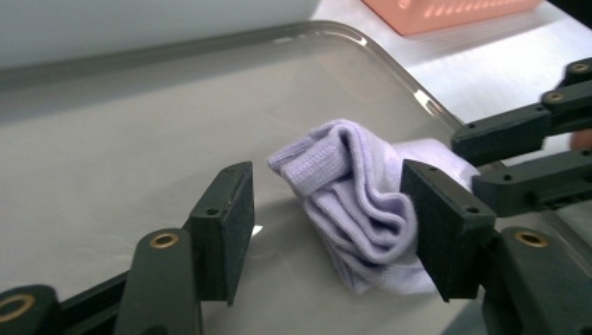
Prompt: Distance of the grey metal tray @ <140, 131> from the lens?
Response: Approximately 125 mm.

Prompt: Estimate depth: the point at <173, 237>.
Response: Approximately 67 mm.

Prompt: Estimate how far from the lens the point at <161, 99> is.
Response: Approximately 137 mm.

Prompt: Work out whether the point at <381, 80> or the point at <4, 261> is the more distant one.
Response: The point at <381, 80>.

